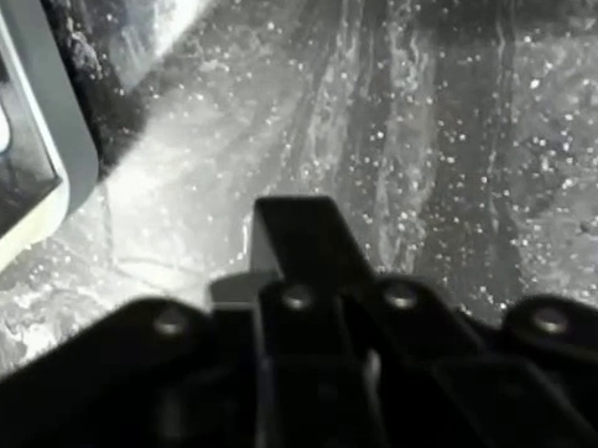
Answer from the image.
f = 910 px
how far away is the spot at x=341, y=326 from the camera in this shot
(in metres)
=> 0.126
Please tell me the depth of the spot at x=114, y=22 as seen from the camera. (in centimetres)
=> 25.2
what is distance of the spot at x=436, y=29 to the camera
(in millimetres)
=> 229
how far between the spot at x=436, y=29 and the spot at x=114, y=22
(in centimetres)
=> 8.8
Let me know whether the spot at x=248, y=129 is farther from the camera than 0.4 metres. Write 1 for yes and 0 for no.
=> 0
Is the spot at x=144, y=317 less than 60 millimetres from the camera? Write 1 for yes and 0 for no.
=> 0
